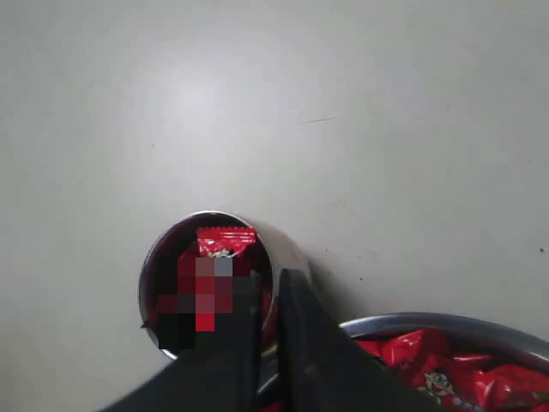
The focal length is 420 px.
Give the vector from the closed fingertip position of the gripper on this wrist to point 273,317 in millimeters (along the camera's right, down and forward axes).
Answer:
(1, 21, 53)

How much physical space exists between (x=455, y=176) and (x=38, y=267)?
29.4 cm

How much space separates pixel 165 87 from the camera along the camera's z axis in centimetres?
31.9

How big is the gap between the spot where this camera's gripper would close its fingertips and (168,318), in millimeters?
90

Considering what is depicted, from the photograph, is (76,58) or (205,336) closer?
(205,336)

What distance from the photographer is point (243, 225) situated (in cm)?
18.9

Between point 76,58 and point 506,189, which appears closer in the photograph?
point 506,189

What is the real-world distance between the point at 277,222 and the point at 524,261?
0.441 feet

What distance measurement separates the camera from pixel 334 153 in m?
0.263

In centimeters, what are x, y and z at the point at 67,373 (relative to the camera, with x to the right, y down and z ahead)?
(-13.8, 12.4, 28.6)

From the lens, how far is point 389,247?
0.783ft

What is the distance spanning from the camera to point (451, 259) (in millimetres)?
227

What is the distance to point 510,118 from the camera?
0.234 m

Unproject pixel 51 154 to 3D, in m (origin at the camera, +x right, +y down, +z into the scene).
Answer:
(-0.176, -0.027, 0.340)

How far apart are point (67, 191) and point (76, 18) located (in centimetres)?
15.7

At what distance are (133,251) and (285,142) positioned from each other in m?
0.129

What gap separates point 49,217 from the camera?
324 millimetres

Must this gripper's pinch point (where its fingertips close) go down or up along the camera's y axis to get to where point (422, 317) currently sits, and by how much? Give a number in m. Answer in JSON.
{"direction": "down", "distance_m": 0.025}

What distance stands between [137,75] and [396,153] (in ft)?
0.679

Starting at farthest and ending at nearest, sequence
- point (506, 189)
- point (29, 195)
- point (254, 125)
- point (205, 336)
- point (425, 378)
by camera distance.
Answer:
point (29, 195)
point (254, 125)
point (506, 189)
point (425, 378)
point (205, 336)

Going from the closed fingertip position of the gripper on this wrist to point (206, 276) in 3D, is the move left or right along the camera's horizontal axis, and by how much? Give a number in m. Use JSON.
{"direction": "left", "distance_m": 0.028}

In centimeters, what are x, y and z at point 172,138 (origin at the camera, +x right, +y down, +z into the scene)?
(-7.3, -3.6, 30.6)

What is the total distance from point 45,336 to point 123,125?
0.524ft

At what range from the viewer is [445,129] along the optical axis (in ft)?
0.800

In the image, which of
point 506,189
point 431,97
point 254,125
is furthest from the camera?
point 254,125

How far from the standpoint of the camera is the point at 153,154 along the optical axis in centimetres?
30.8

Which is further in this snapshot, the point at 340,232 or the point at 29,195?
the point at 29,195
